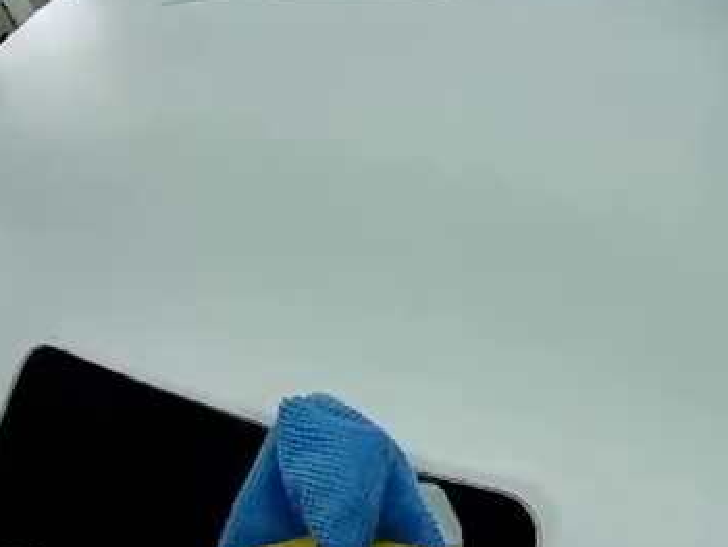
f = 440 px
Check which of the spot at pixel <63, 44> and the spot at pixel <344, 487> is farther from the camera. spot at pixel <63, 44>
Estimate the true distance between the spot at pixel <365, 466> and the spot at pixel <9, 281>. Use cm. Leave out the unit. 23
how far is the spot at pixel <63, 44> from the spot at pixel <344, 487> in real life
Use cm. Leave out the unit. 57
